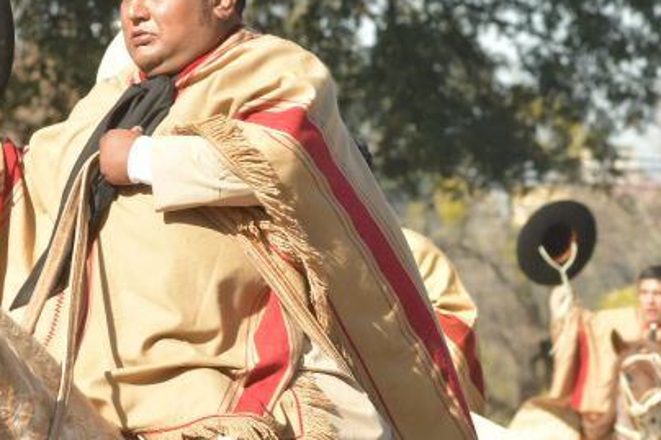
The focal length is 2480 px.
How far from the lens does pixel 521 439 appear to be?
28.3 feet

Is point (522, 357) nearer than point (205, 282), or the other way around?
point (205, 282)

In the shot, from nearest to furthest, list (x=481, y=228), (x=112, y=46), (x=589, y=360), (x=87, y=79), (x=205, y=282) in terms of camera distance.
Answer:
(x=205, y=282) → (x=112, y=46) → (x=589, y=360) → (x=87, y=79) → (x=481, y=228)

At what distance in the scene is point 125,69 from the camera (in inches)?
241

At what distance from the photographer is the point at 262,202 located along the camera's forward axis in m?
5.30

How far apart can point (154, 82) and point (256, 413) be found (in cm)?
86

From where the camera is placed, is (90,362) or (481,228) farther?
(481,228)

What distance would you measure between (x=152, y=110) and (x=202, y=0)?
275 millimetres

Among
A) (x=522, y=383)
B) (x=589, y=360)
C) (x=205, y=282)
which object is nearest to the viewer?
(x=205, y=282)

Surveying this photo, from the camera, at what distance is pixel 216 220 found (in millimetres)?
5379

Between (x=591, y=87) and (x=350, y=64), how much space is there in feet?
7.88

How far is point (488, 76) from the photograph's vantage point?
23.9 meters

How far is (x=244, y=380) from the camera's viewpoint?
17.6ft

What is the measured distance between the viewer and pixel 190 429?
204 inches

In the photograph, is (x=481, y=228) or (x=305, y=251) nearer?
(x=305, y=251)

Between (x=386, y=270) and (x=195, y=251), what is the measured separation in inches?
22.8

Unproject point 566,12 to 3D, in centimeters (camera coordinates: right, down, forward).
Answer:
(223, -196, 2353)

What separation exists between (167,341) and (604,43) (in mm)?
18400

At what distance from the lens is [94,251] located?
5.46m

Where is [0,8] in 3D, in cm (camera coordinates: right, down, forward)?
(-70, -45, 522)

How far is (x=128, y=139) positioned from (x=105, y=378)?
0.52 m

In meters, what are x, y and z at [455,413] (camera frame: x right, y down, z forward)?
(0.31, 0.47, 6.08)

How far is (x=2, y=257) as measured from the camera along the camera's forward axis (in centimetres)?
569
